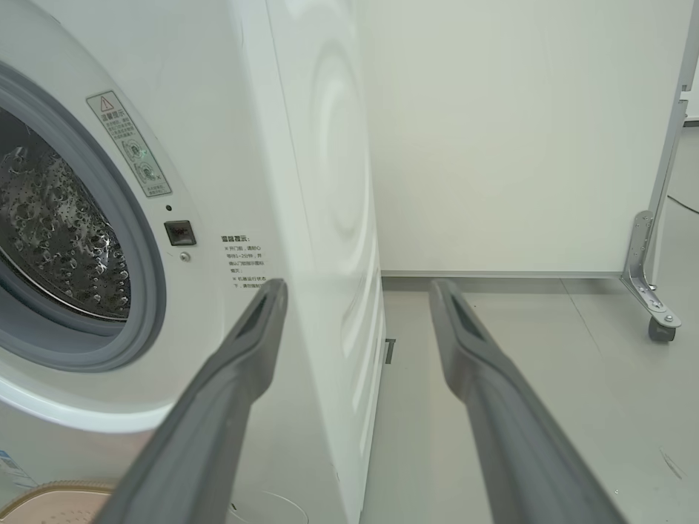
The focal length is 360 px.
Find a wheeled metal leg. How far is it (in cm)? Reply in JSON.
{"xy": [665, 322], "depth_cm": 72.2}
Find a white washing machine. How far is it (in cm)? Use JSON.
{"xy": [121, 165], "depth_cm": 27.9}
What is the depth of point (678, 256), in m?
1.017
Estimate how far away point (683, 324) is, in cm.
78.5
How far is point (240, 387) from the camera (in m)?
0.075
